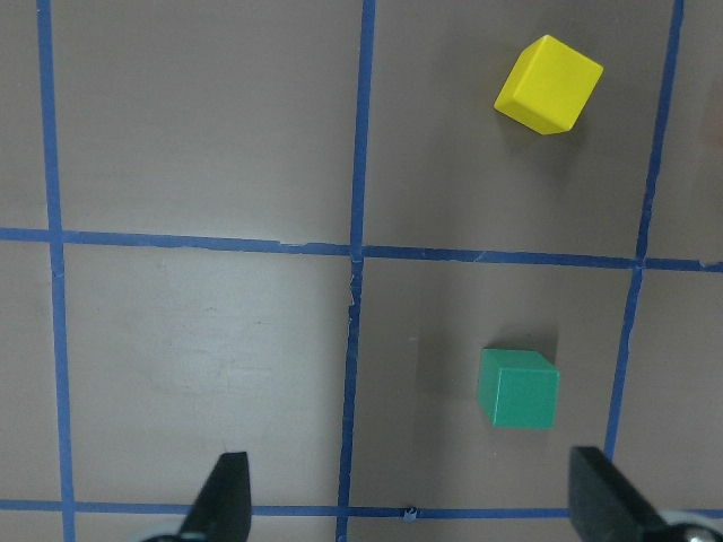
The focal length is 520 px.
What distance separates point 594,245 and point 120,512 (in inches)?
18.66

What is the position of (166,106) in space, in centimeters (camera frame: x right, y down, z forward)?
(-15.2, -12.8, 40.3)

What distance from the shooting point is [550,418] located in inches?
16.32

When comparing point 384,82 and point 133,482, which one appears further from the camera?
point 133,482

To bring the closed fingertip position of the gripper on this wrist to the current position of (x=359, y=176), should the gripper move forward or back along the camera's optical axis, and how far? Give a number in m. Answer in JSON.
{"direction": "forward", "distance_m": 0.261}

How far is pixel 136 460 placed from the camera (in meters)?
0.46

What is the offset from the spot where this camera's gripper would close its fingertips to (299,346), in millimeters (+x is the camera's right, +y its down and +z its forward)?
(-67, 4, 284)

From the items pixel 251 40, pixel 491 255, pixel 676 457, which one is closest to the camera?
pixel 251 40

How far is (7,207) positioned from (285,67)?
24.4 cm

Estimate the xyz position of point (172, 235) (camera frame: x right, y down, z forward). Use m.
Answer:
(-0.154, -0.030, 0.421)

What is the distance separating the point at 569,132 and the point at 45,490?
54.0 centimetres

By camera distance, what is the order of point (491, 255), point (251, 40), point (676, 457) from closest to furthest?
point (251, 40), point (491, 255), point (676, 457)

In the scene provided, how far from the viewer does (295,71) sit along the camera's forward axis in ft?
1.32

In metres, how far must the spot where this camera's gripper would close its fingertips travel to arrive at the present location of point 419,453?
0.33

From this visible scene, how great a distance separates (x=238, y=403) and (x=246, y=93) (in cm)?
25.6

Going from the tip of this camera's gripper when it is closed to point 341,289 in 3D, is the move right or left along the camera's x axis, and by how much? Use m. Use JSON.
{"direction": "left", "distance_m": 0.031}

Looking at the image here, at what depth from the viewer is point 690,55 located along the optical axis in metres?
0.42

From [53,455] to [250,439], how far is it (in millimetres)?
169

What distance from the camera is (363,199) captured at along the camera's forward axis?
42.5 cm

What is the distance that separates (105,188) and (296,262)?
0.16 metres

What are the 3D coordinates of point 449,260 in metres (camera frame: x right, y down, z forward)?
(0.071, -0.011, 0.438)

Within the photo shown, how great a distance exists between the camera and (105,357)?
1.432 ft

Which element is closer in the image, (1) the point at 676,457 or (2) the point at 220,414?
(2) the point at 220,414

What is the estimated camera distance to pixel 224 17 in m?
0.39

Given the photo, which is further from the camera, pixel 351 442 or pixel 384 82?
pixel 351 442

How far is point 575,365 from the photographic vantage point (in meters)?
0.46

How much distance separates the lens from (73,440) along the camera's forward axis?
17.67 inches
